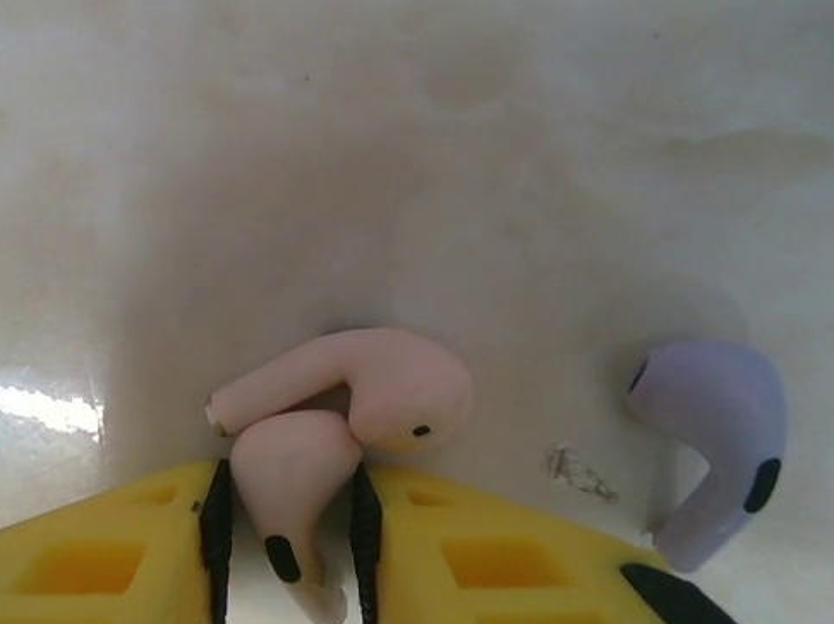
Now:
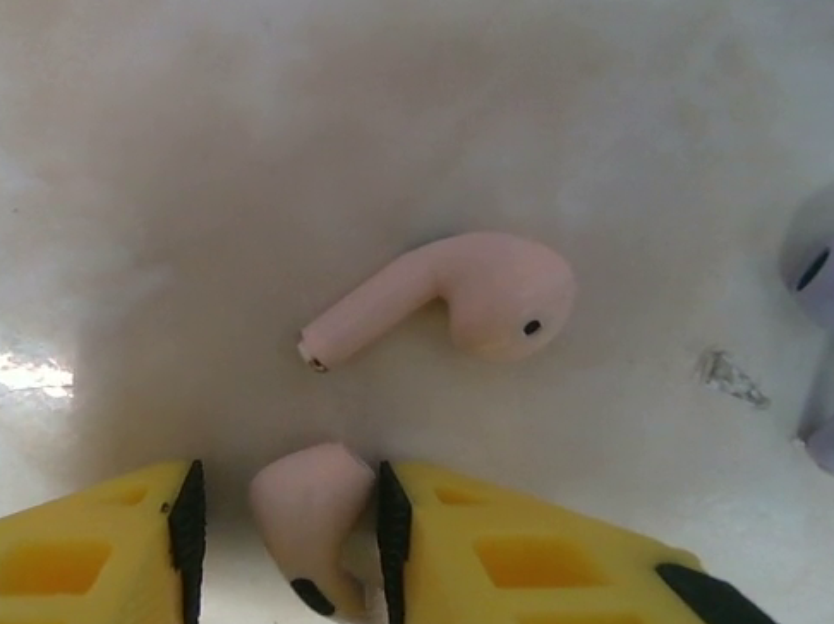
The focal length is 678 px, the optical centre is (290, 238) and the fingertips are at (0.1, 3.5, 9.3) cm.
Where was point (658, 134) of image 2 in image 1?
[488, 245]
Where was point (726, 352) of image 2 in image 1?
[570, 449]
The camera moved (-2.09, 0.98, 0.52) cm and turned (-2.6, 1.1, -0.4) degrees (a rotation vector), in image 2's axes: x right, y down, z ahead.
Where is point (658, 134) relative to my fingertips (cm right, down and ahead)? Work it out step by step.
Match in image 1: (488, 245)
Lens distortion: small
Without the rotation = (488, 245) rotated by (2.6, -1.1, 0.4) degrees = (474, 216)
Shift in x = 474 - 658 = -184 px
Pixels from centre = 474 - 290 = 184 px
Depth = (focal length × move right - pixels from centre × move ahead) / shift = (678 × (-2.09) - 184 × 0.52) / (-184) = (-1417.02 - 95.68) / (-184) = -1512.7 / (-184) = 8.2 cm
Right of the camera = (x - centre x) × depth / focal length = (658 - 290) × 8.2 / 678 = 4.5 cm
Down from the camera = (y - centre y) × depth / focal length = (134 - 238) × 8.2 / 678 = -1.3 cm
Offset = (right, down, depth) - fingertips = (4.5, -1.3, 8.2) - (0.1, 3.5, 9.3) = (4.4, -4.8, -1.1) cm
Would the fingertips close on that exact spot? no
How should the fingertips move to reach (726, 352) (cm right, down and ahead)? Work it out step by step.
Match in image 1: (570, 449)
Lens distortion: small
Without the rotation = (570, 449) rotated by (2.6, -1.1, 0.4) degrees = (550, 416)
Shift in x = 550 - 726 = -176 px
Pixels from centre = 550 - 290 = 260 px
Depth = (focal length × move right - pixels from centre × move ahead) / shift = (678 × (-2.09) - 260 × 0.52) / (-176) = (-1417.02 - 135.2) / (-176) = -1552.22 / (-176) = 8.8 cm
Right of the camera = (x - centre x) × depth / focal length = (726 - 290) × 8.8 / 678 = 5.7 cm
Down from the camera = (y - centre y) × depth / focal length = (352 - 238) × 8.8 / 678 = 1.5 cm
Offset = (right, down, depth) - fingertips = (5.7, 1.5, 8.8) - (0.1, 3.5, 9.3) = (5.6, -2.0, -0.5) cm
Would the fingertips close on that exact spot? no
